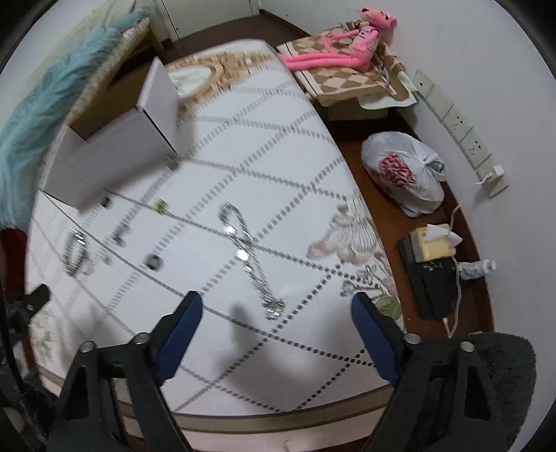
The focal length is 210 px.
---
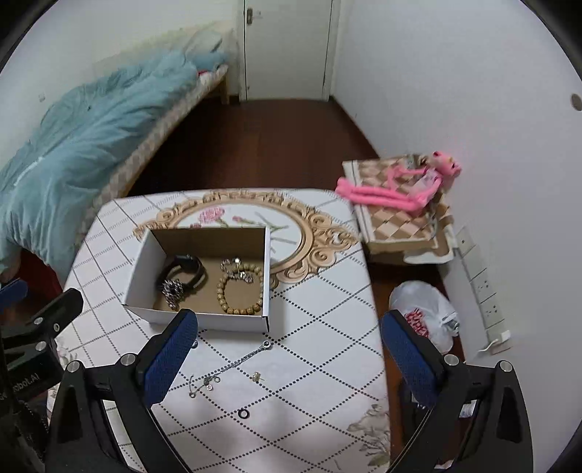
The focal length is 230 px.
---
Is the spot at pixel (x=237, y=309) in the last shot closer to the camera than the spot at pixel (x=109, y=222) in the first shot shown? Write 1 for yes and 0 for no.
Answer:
0
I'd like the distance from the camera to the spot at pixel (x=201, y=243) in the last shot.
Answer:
315 mm
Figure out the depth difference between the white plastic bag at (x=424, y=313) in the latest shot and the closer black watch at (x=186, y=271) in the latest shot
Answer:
255 mm
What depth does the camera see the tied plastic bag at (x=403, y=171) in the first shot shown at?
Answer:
462 mm
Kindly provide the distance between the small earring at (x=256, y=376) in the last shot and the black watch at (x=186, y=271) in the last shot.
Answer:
190 mm
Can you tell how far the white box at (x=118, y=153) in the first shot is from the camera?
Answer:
162 mm
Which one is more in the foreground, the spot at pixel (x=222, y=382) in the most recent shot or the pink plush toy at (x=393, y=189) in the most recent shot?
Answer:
the spot at pixel (x=222, y=382) in the most recent shot
